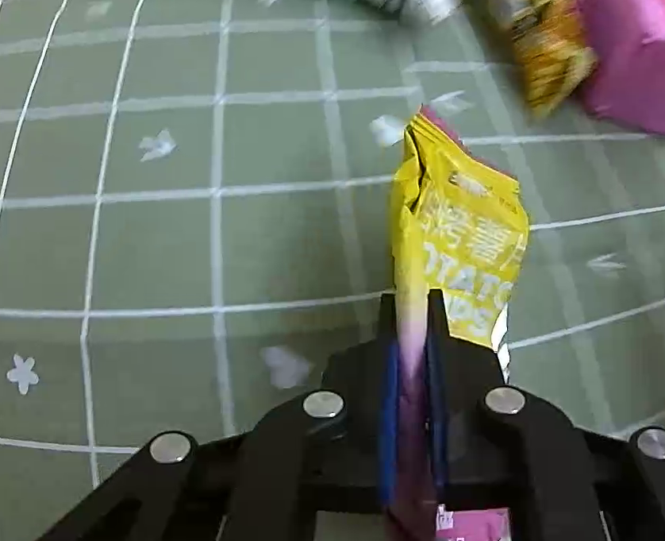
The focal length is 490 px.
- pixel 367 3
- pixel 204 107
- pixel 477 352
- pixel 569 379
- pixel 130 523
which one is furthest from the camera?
pixel 367 3

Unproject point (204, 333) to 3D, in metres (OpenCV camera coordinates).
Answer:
(-0.044, 0.022, 0.163)

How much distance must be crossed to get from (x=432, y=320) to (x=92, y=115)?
0.17 meters

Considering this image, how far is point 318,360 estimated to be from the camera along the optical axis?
0.16 meters

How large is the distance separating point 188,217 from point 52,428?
0.10m

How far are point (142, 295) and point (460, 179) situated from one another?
11.5cm

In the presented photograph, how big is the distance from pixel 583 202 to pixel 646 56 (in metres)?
0.08

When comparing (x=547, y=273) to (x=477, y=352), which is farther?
(x=547, y=273)

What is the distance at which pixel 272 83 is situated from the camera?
0.21 m

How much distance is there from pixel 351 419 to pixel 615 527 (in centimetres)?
4.9

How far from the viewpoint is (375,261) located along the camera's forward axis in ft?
0.59

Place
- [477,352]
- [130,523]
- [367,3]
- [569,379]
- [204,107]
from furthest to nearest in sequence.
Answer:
[367,3], [204,107], [569,379], [477,352], [130,523]

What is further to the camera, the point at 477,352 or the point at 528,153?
the point at 528,153

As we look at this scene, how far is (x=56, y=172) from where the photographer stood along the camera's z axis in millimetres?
179

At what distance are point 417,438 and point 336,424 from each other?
0.086ft

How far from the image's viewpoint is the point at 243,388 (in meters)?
0.16

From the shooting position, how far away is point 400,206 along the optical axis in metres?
0.12

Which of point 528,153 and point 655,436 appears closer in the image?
point 655,436

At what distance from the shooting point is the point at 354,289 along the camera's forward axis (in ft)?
0.57

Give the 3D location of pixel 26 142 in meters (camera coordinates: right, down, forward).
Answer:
(-0.140, -0.050, 0.182)

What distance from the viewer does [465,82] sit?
0.720 ft

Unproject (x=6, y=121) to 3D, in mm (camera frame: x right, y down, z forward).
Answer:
(-157, -60, 185)

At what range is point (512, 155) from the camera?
8.07 inches
